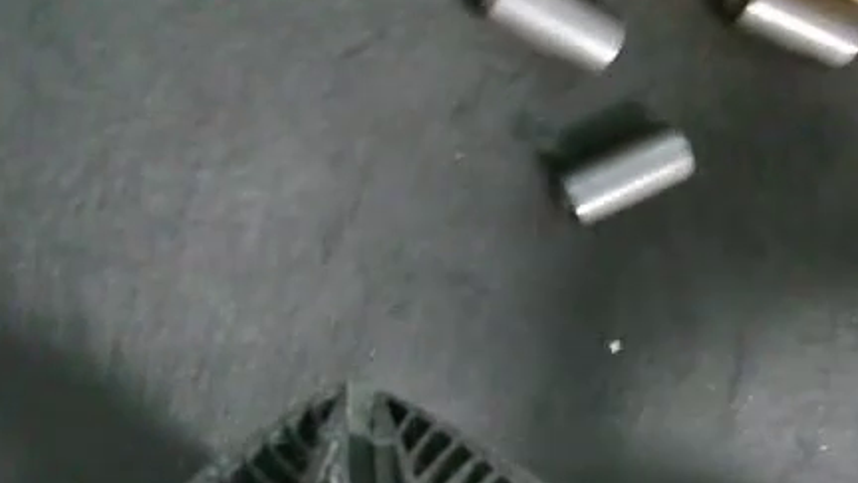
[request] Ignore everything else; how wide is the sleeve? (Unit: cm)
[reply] 1.6
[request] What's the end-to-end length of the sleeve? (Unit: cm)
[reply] 3.9
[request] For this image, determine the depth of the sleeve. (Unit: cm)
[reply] 24.8
